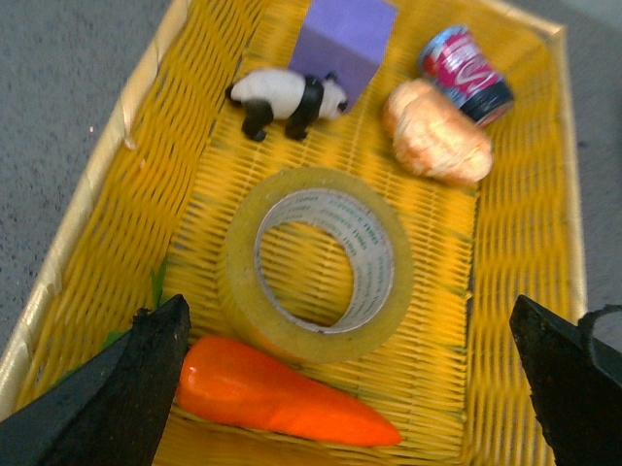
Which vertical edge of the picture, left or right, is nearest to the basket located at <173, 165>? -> left
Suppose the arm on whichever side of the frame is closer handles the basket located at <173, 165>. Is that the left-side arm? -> yes
